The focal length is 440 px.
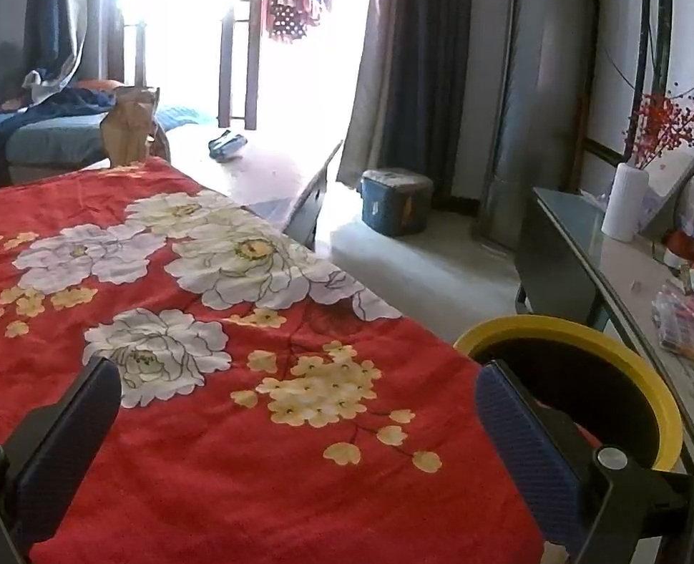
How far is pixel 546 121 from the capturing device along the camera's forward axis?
171.3 cm

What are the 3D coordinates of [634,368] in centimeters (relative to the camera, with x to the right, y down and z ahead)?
(34.0, 10.9, 43.1)

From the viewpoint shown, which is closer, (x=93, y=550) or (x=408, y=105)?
(x=93, y=550)

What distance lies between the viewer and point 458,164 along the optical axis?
2189 millimetres

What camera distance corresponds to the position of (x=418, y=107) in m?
2.00

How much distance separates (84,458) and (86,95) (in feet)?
8.29

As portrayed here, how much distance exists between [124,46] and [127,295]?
278.0cm

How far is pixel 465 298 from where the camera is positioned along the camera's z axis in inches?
62.39

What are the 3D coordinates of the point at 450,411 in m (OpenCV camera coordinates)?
(0.069, 0.086, 0.277)

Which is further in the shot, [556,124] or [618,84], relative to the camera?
[556,124]

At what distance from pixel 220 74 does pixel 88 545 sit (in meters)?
2.63

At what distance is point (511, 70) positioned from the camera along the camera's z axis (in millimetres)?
1702

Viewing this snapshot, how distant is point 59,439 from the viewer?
0.07 metres

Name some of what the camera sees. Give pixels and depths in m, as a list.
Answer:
- red floral cloth (174, 417): 0.247 m

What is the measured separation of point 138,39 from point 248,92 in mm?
871

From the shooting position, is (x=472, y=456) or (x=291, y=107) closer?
(x=472, y=456)

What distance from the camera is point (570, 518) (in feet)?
0.21

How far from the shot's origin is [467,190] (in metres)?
2.24
